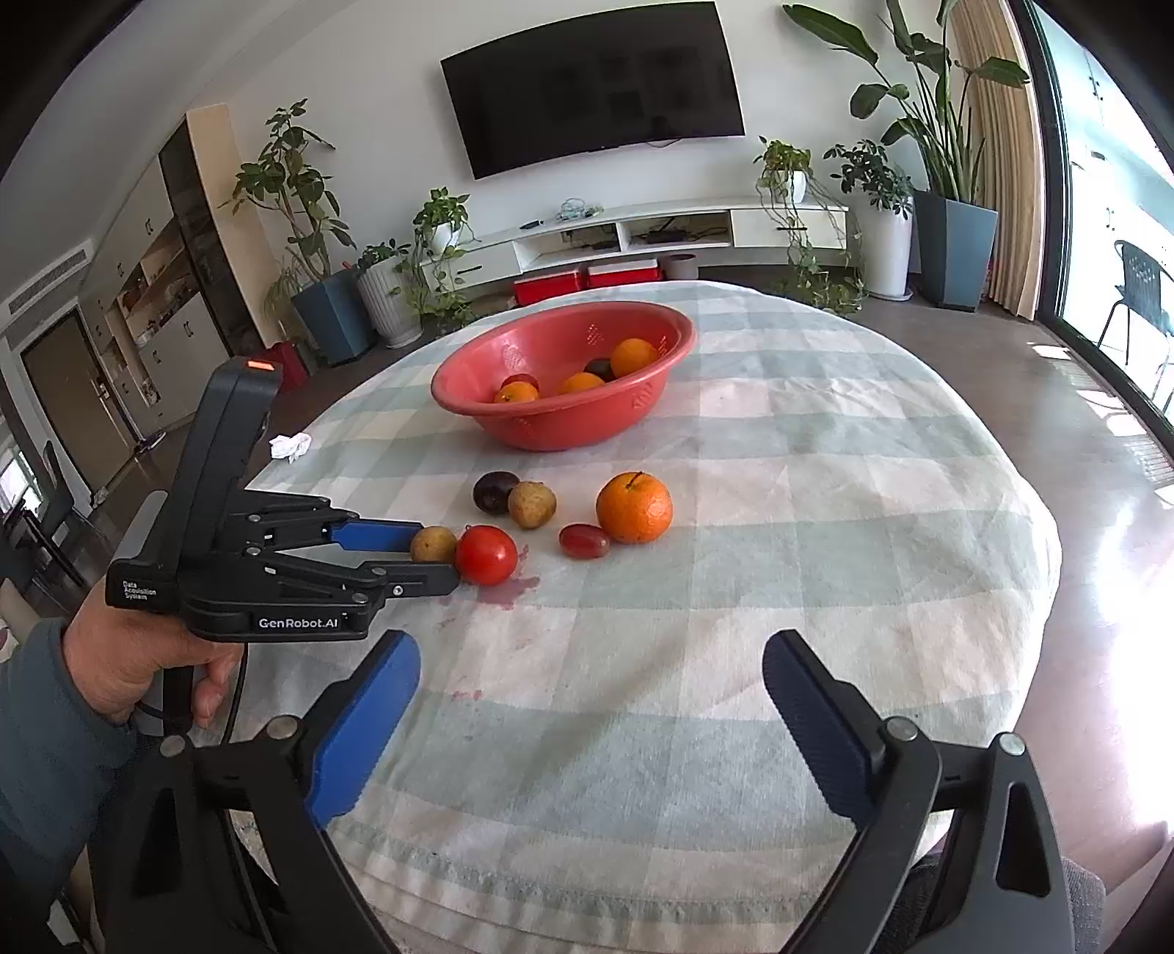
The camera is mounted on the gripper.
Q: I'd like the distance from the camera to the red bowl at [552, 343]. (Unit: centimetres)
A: Approx. 39 cm
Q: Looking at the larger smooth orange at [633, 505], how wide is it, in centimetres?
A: Approx. 4 cm
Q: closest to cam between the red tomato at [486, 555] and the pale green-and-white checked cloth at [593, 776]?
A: The pale green-and-white checked cloth
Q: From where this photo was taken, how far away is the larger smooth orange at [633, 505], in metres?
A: Approx. 0.22 m
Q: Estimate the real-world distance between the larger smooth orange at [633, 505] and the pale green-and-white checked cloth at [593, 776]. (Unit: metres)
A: Approx. 0.13 m
